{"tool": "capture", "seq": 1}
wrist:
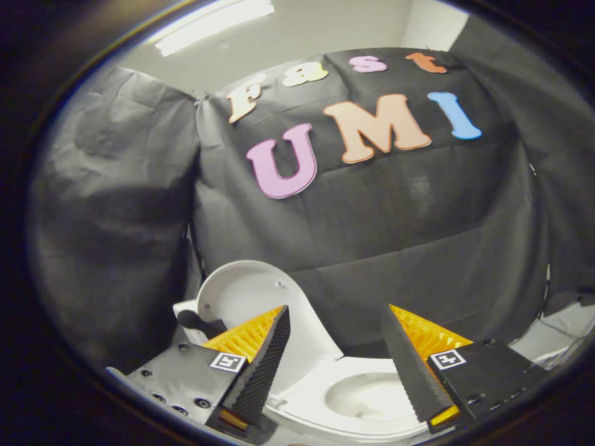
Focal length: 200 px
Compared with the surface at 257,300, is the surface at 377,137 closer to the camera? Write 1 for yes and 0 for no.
0

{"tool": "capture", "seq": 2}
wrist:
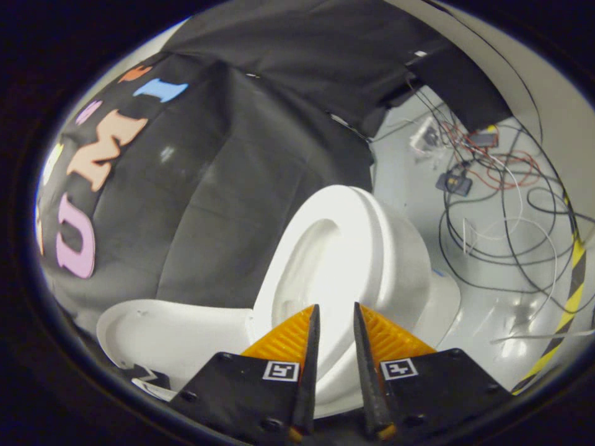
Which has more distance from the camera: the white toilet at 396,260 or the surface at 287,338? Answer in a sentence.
Between the surface at 287,338 and the white toilet at 396,260, the object deeper in the scene is the white toilet at 396,260.

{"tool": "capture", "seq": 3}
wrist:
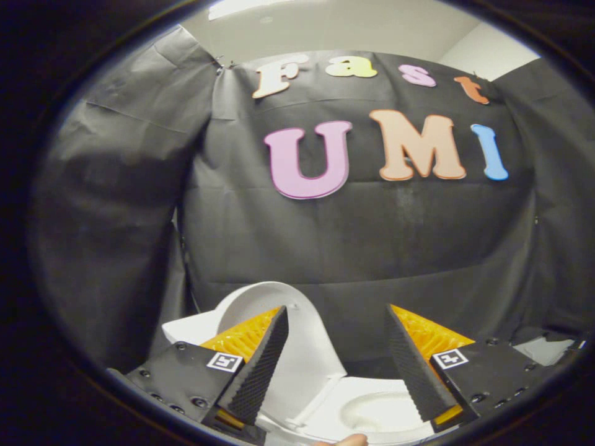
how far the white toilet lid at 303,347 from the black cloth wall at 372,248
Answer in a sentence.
Measured point to point, the white toilet lid at 303,347 and the black cloth wall at 372,248 are 39.2cm apart.

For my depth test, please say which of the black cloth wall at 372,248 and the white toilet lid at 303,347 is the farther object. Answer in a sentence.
Of the two, the black cloth wall at 372,248 and the white toilet lid at 303,347, the farther is the black cloth wall.

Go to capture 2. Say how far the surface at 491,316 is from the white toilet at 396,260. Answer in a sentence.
The white toilet at 396,260 lies at a distance from the surface at 491,316 of about 34.7cm.

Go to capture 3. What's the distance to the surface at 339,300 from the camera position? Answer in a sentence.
From the lens, the surface at 339,300 is about 60.6cm away.

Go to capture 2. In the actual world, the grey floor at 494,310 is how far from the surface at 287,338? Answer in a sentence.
distance from the grey floor at 494,310 to the surface at 287,338 is roughly 42.1cm

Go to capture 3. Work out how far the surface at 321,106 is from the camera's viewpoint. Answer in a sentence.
In camera coordinates, the surface at 321,106 has a depth of 63.9cm.

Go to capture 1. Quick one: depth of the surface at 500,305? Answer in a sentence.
The camera is separated from the surface at 500,305 by 39.7cm.

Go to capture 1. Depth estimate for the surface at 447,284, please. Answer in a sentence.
The photo places the surface at 447,284 at a depth of 51.2cm.

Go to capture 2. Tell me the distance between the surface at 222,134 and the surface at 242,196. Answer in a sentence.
In the real scene, the surface at 222,134 and the surface at 242,196 are separated by 28.4cm, point to point.

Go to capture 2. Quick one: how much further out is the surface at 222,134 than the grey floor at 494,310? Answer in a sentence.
Along the optical axis, the surface at 222,134 lies beyond the grey floor at 494,310 by 42.8cm.

